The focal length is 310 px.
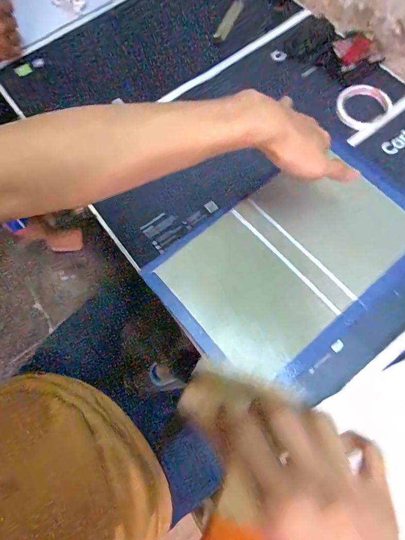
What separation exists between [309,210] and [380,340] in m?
0.211

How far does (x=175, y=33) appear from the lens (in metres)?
0.762

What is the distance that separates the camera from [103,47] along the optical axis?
0.721 meters

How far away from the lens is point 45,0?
2.206ft

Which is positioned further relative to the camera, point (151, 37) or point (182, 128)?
point (151, 37)

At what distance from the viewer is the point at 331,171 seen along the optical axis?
0.325 metres

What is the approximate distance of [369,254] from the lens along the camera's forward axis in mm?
406

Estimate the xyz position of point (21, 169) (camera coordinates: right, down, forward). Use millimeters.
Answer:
(-132, -73, 226)

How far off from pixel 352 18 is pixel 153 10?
42.9cm

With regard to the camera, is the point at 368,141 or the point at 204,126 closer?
the point at 204,126

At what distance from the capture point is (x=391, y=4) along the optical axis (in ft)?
1.892

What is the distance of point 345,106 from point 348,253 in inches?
12.89

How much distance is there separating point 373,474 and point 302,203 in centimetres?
32.6

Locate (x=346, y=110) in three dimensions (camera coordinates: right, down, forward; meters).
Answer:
(0.264, -0.294, 0.572)

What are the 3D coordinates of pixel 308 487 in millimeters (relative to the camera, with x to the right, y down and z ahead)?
(51, 104, 149)

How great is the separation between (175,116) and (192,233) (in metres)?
0.149

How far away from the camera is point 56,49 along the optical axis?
68.5 centimetres

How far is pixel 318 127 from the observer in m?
0.329

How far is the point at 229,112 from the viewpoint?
0.261 m

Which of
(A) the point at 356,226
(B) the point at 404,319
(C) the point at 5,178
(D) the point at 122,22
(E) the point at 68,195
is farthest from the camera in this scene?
(D) the point at 122,22

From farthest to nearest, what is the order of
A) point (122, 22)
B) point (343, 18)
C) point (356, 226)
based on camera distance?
point (122, 22) > point (343, 18) > point (356, 226)

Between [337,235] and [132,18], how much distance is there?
688 mm

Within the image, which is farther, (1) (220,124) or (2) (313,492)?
(1) (220,124)
